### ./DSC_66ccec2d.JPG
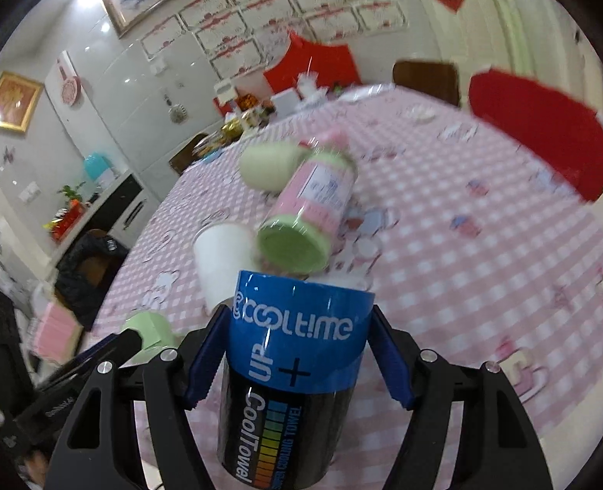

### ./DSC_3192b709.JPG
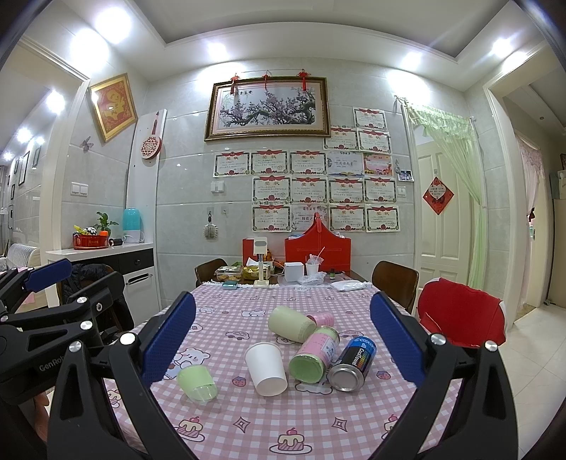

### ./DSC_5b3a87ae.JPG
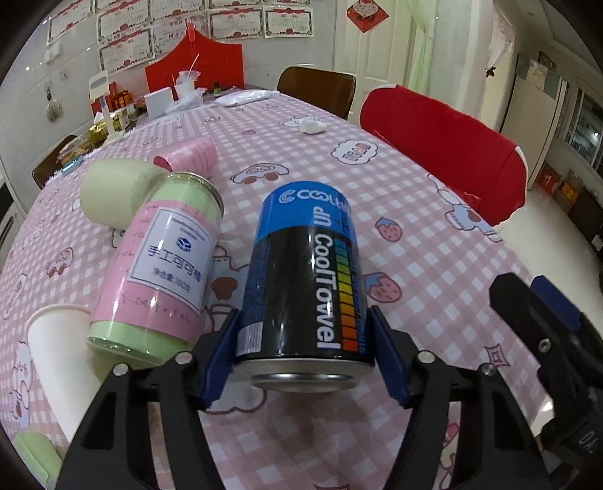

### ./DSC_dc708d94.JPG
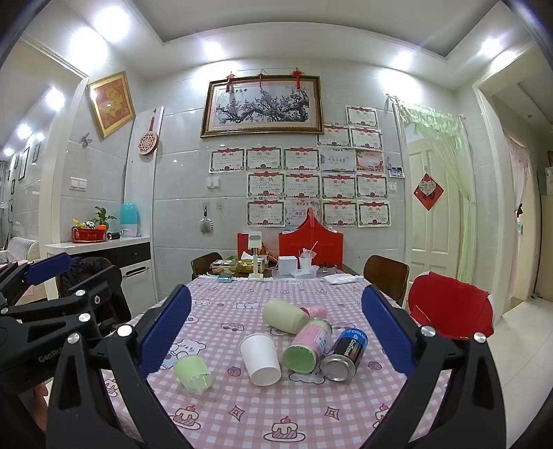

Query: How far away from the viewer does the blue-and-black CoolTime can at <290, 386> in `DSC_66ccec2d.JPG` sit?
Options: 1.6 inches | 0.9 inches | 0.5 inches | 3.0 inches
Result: 3.0 inches
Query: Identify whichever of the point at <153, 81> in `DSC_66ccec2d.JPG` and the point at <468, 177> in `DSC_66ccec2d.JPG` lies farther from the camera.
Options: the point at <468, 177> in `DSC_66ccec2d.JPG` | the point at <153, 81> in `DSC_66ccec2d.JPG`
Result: the point at <153, 81> in `DSC_66ccec2d.JPG`
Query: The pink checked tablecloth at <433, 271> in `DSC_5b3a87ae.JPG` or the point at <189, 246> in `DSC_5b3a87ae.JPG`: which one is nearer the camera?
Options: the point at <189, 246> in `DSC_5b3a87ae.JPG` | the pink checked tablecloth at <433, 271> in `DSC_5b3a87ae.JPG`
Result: the point at <189, 246> in `DSC_5b3a87ae.JPG`
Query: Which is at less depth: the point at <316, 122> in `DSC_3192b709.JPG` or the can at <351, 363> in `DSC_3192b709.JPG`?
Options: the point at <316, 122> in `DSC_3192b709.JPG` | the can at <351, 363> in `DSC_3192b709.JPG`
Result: the can at <351, 363> in `DSC_3192b709.JPG`
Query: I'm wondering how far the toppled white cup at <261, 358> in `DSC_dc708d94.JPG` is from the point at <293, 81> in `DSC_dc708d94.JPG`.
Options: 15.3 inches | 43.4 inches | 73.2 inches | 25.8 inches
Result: 73.2 inches
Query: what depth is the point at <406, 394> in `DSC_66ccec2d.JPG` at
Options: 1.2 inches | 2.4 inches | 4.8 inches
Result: 2.4 inches
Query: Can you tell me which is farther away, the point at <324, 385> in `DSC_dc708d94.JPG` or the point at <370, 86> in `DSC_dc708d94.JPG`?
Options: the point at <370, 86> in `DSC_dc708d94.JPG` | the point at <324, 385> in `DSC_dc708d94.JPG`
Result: the point at <370, 86> in `DSC_dc708d94.JPG`
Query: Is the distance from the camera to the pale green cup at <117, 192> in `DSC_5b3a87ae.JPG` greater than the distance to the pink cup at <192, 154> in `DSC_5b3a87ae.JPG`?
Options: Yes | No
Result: No
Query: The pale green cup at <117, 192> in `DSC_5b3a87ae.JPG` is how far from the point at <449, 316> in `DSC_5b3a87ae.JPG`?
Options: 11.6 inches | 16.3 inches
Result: 11.6 inches
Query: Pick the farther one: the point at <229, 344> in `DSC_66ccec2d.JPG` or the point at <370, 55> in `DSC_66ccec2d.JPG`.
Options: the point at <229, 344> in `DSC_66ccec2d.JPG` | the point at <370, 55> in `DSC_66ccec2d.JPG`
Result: the point at <370, 55> in `DSC_66ccec2d.JPG`
